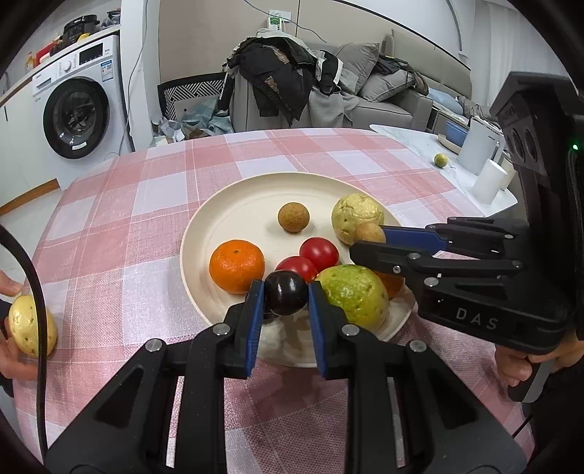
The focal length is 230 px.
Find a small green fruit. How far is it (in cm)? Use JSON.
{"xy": [441, 160], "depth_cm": 58.0}
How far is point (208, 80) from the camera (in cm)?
130.1
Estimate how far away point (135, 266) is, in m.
0.169
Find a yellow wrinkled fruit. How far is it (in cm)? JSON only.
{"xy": [356, 212], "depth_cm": 17.4}
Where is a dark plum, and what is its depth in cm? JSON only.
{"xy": [285, 297], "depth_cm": 11.2}
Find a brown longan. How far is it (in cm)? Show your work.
Position in the image: (293, 217)
Edges: (282, 206), (304, 228)
Size in pixels = sqrt((304 - 282)^2 + (228 - 206)^2) = 31 px
Actual size ≈ 2.8 cm
Distance = focal length * actual size / size in pixels = 230 * 2.8 / 31 = 20.8 cm
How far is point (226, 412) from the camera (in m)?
0.100
